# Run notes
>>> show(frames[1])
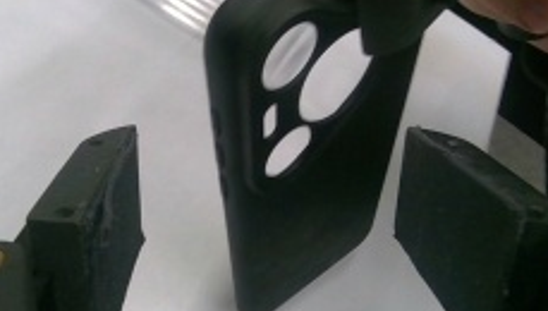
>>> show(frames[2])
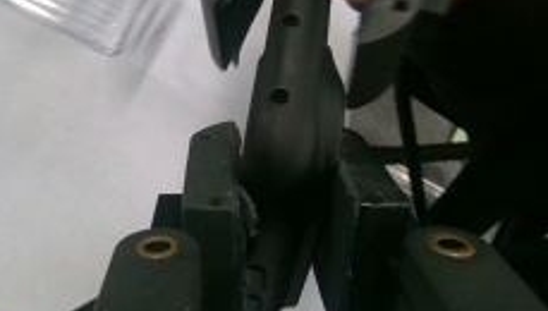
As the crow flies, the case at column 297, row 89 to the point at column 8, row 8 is 26.7 cm.
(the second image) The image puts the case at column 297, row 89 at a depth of 9.7 cm.
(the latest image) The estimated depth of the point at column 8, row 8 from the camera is 29.4 cm.
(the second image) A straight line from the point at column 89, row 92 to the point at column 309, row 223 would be 23.1 cm long.
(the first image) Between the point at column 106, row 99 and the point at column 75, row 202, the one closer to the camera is the point at column 75, row 202.
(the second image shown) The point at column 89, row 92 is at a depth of 29.1 cm.
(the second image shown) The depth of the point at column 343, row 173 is 9.1 cm.
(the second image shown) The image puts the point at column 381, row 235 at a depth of 8.2 cm.
